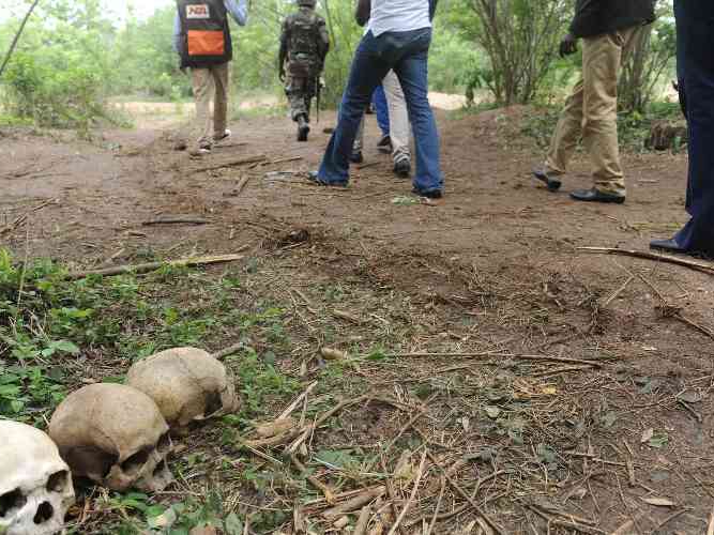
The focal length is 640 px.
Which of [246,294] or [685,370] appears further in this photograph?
[246,294]

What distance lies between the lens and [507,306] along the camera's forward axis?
114 inches

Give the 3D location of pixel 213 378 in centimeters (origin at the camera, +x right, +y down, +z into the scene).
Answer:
(-47, 36, 206)

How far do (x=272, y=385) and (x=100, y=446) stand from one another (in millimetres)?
726

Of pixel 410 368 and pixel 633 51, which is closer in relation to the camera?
pixel 410 368

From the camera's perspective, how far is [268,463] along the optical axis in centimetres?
195

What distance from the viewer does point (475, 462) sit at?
6.51 feet

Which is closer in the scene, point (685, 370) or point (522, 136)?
point (685, 370)

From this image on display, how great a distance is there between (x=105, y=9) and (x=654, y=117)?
67.0 feet

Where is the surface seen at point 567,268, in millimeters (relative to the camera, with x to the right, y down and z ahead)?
(1028, 3, 3143)

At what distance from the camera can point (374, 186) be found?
18.8 feet

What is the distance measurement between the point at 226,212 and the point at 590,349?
115 inches

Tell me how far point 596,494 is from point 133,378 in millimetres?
1461

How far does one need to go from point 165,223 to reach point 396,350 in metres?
2.42

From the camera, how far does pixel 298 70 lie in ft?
27.7

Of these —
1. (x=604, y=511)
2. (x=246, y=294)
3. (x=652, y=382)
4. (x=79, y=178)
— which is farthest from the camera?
(x=79, y=178)

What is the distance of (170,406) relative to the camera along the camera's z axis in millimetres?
1983

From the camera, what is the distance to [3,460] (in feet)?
5.23

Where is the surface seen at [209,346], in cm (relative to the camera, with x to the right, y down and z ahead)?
(-62, 33, 265)

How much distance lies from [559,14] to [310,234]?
6850 millimetres

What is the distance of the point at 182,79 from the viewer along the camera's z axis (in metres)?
20.2

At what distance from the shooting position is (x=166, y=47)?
21.8m

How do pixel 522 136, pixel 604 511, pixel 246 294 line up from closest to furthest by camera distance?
pixel 604 511 → pixel 246 294 → pixel 522 136
